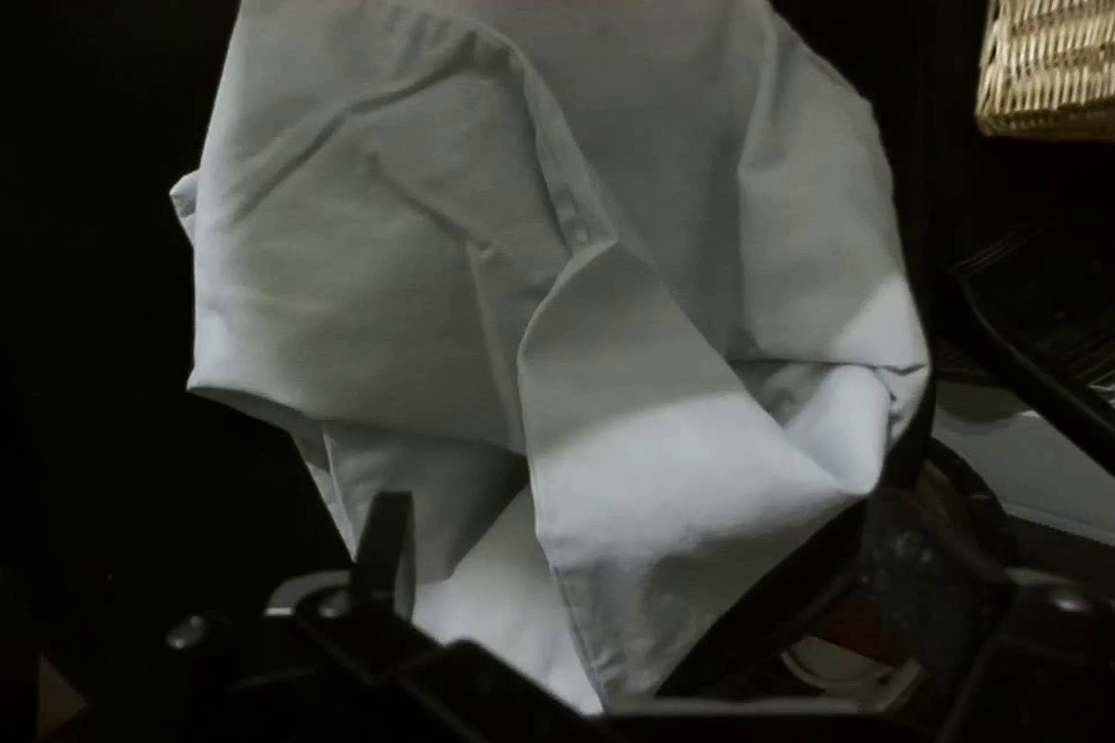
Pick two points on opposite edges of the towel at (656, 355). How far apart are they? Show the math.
Physical size ≈ 22.0 cm
Edge pixels: (195, 355), (926, 355)
Apparent size = 926 − 195 = 731 px
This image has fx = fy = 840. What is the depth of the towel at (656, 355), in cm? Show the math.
Distance = focal length × physical size ÷ apparent size = 840 × 22.0 ÷ 731 = 25.3 cm
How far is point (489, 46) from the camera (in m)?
0.247
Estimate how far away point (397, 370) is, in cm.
26.1
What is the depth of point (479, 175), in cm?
25.2
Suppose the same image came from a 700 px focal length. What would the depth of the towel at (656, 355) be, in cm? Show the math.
Distance = focal length × physical size ÷ apparent size = 700 × 22.0 ÷ 731 = 21.1 cm
